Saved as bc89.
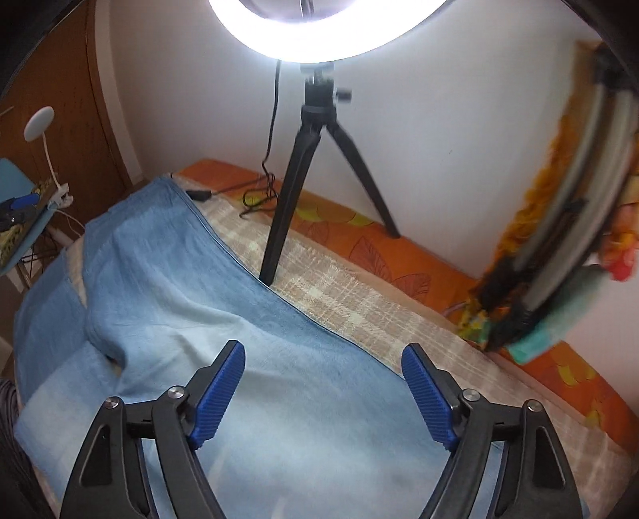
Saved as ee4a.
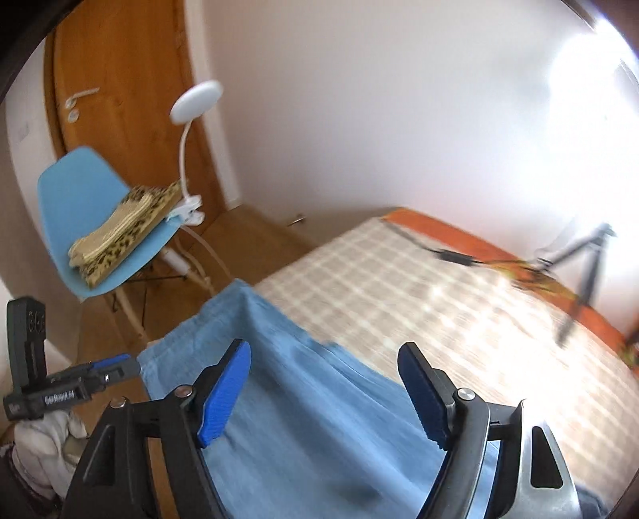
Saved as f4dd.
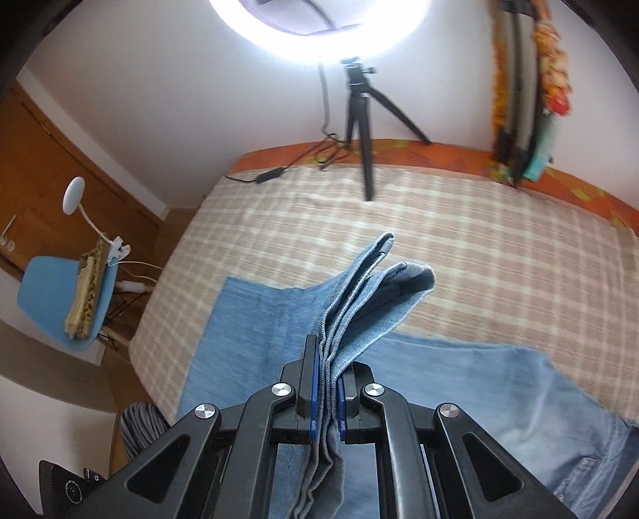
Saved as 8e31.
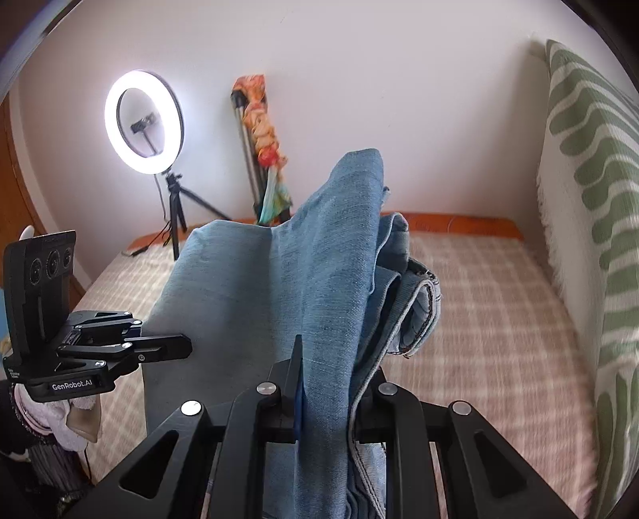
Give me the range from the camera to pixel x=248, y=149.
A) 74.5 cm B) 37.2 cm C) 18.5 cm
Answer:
B) 37.2 cm
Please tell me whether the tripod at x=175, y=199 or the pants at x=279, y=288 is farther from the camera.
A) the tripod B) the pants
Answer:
A) the tripod
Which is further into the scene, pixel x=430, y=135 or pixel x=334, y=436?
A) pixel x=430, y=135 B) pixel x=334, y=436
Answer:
A) pixel x=430, y=135
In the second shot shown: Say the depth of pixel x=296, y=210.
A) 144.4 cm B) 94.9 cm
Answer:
B) 94.9 cm
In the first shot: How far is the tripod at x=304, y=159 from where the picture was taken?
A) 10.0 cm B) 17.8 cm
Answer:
B) 17.8 cm
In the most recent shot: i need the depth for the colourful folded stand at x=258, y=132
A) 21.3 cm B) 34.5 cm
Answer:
B) 34.5 cm
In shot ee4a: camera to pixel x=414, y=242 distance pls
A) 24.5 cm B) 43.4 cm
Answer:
B) 43.4 cm
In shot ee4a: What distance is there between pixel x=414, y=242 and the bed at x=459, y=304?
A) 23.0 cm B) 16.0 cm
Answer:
B) 16.0 cm
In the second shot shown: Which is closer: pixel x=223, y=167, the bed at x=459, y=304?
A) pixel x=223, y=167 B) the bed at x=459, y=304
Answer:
B) the bed at x=459, y=304
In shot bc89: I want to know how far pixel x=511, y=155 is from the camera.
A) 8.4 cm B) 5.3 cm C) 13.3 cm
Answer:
C) 13.3 cm
